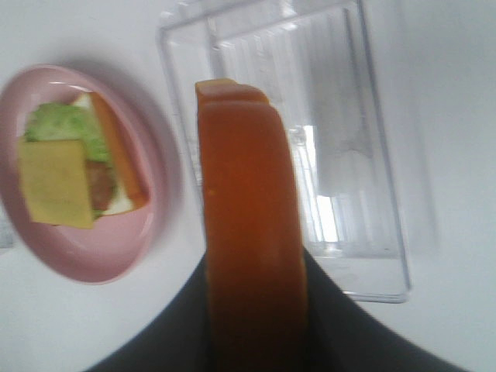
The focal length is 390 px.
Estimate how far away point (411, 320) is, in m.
0.28
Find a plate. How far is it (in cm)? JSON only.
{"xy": [97, 255], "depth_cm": 39.2}
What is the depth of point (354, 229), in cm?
28.3
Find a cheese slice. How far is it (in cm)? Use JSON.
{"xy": [52, 170], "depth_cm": 35.7}
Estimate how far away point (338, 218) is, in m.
0.29
